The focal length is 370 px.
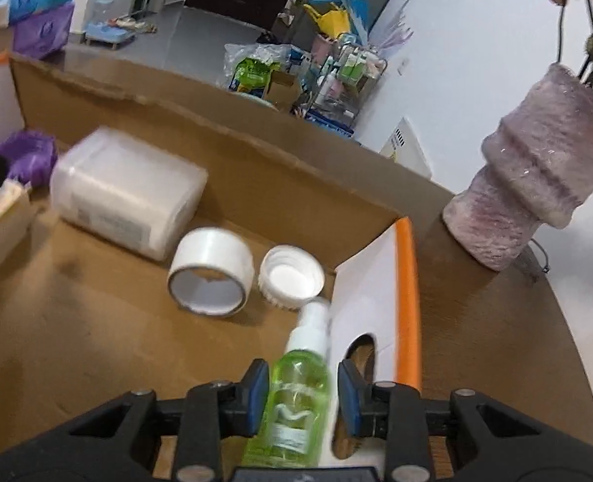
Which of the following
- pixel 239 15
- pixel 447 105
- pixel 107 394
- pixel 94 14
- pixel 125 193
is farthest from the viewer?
pixel 239 15

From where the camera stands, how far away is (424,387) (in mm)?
232

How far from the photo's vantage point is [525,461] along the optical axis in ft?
0.159

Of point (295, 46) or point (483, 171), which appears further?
point (295, 46)

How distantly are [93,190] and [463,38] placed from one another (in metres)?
1.312

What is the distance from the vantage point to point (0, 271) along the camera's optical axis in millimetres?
158

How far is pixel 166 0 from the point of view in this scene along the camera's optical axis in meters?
3.318

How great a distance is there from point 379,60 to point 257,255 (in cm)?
174.4

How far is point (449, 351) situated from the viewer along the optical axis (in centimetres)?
26.8

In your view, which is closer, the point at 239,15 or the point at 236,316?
the point at 236,316

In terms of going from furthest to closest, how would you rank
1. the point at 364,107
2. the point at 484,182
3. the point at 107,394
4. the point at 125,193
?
the point at 364,107 > the point at 484,182 > the point at 125,193 > the point at 107,394

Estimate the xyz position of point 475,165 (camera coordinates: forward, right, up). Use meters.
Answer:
(0.808, 0.433, 0.193)

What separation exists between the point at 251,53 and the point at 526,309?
2.438m

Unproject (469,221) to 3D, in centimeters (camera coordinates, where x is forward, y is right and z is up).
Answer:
(38.6, 19.7, 2.7)

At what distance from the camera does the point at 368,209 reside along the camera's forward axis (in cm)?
23.0

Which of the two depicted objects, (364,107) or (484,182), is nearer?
(484,182)

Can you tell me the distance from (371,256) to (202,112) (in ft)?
0.825

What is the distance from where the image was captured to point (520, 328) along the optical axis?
1.128 ft

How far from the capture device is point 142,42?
8.289 feet

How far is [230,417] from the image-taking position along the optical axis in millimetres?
88

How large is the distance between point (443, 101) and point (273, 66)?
1554mm

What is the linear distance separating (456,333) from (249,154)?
0.223m

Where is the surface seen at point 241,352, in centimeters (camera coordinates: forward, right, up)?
(19.4, -3.1, -6.1)
